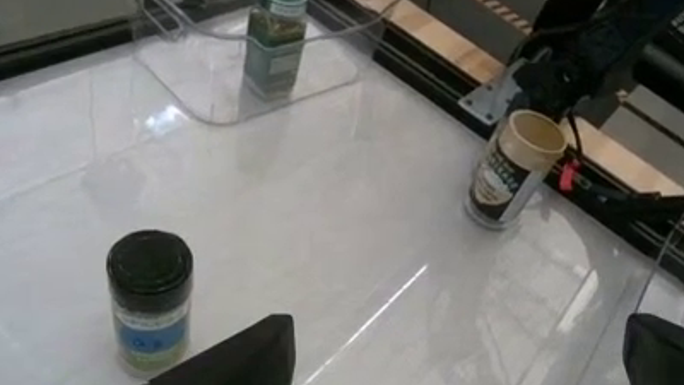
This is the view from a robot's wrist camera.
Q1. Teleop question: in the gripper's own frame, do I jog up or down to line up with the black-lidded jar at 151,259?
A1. down

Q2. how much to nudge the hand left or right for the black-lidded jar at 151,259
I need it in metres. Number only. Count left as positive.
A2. +0.155

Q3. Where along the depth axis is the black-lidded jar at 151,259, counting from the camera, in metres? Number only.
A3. 0.305

